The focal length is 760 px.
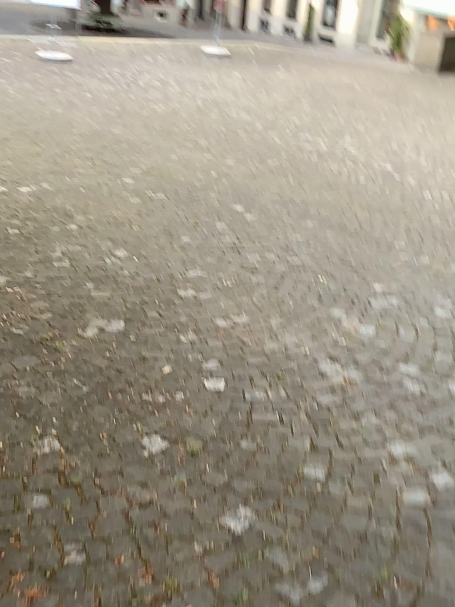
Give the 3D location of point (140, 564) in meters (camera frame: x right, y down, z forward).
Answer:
(-0.27, 0.80, 2.30)

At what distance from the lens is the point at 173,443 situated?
2911 millimetres

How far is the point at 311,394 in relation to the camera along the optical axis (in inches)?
131

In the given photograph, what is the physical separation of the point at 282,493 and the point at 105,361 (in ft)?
3.94

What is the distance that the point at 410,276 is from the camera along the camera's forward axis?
16.1 feet

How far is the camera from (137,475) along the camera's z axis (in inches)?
107

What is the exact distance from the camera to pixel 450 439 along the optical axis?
3.03m

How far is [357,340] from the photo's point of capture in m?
3.88

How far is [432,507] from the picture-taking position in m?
2.61

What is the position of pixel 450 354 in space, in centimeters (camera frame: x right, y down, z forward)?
(112, 26, 380)

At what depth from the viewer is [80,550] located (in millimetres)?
2341

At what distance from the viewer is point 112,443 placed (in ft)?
9.47

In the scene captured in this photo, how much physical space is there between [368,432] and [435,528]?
606 mm

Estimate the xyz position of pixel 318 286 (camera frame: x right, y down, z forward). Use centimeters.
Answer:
(55, -10, 458)
